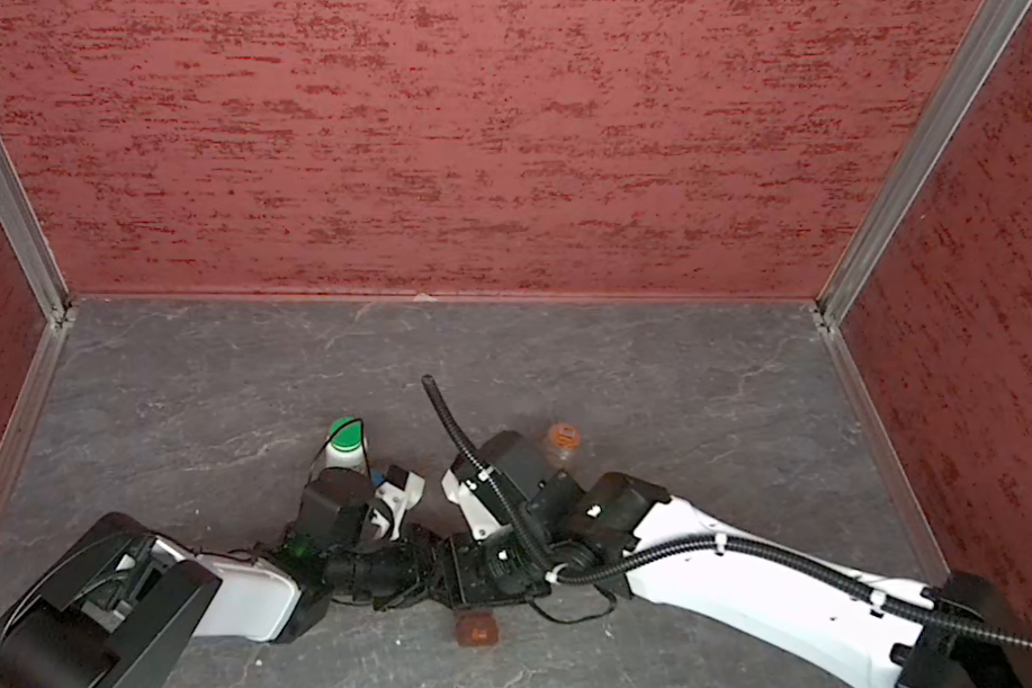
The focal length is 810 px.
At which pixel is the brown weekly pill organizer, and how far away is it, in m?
(478, 628), 0.865 m
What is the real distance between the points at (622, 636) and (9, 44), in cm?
98.9
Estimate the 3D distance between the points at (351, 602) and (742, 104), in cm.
76.0
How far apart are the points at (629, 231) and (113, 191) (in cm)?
72.6
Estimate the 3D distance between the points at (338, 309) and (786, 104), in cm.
66.3
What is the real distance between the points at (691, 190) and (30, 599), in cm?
95.2
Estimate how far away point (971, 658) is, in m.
0.497
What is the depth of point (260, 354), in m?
1.177
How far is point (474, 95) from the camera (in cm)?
99.7
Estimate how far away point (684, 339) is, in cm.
119.3
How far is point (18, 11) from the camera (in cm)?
93.1
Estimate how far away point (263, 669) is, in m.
0.893
